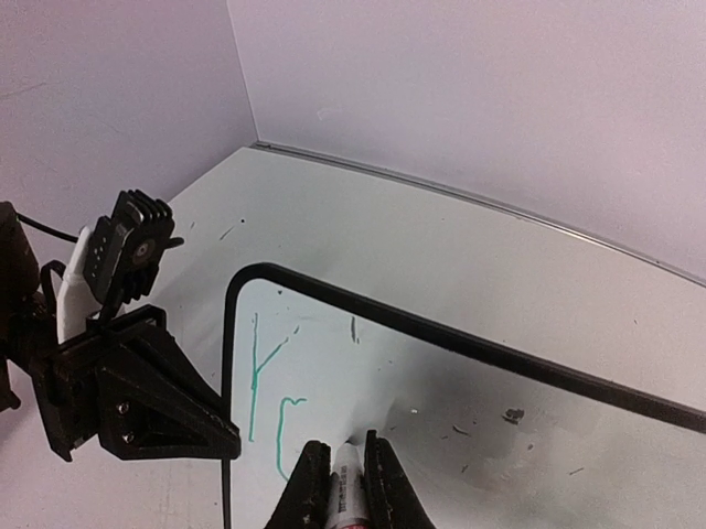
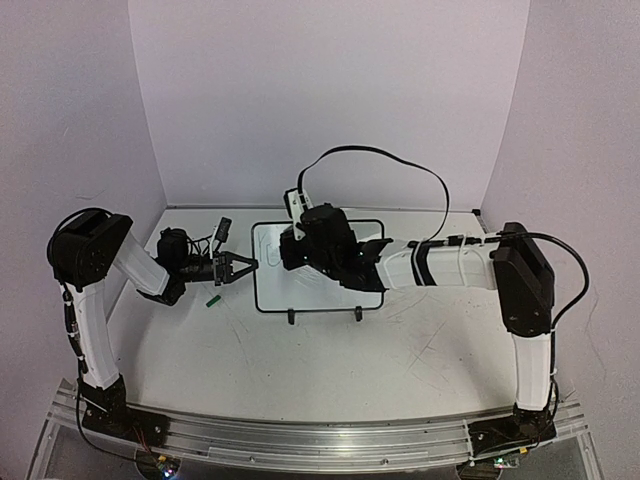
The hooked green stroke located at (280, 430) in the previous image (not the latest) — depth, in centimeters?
Roughly 15.1 centimetres.
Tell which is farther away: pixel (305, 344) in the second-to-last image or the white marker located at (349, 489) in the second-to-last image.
Pixel (305, 344) in the second-to-last image.
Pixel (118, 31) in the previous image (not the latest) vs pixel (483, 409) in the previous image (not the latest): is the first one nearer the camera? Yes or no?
No.
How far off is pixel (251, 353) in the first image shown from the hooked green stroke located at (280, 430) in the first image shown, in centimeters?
Roughly 3.6 centimetres.
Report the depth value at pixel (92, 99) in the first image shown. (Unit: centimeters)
Roughly 40.0 centimetres.
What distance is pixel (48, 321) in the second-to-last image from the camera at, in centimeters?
Roughly 17.9 centimetres.
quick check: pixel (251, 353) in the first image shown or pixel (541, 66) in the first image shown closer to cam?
Pixel (251, 353) in the first image shown.
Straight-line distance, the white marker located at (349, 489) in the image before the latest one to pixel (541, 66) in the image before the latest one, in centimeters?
Roughly 43.4 centimetres.
